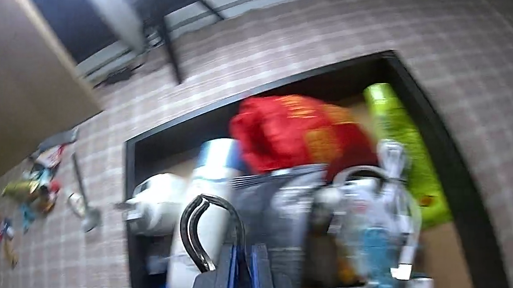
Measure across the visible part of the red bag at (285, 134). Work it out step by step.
True span ~ 12.8 cm
Opposite edges: (229, 129), (372, 143)
Span in the image = sqrt((372 - 229)**2 + (143 - 129)**2) = 144 px
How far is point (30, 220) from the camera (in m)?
0.371
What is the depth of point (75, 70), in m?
0.341
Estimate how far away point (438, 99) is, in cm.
24.9
